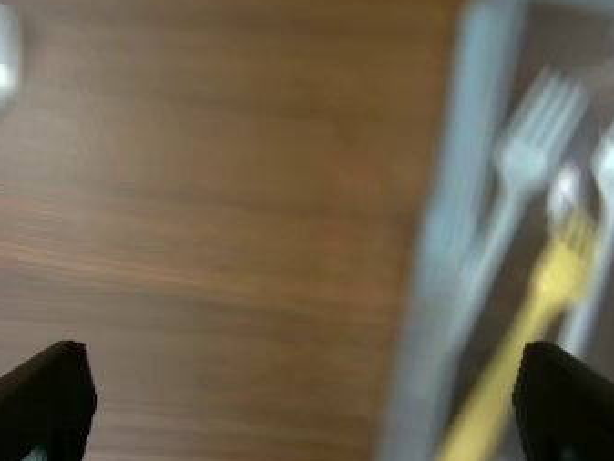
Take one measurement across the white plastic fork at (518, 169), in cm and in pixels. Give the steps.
Real size: about 12.5 cm
Endpoints: (459, 292), (562, 79)
Apparent size = sqrt((562 - 459)^2 + (292 - 79)^2) = 237 px
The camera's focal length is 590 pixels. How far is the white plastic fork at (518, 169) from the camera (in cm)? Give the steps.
Distance from the camera = focal length * real size / apparent size = 590 * 12.5 / 237 = 31.1 cm
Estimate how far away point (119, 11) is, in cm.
30.8
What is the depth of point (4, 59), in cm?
30.6
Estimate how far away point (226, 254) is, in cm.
30.7
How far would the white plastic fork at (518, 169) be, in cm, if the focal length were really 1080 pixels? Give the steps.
Distance from the camera = focal length * real size / apparent size = 1080 * 12.5 / 237 = 57.0 cm
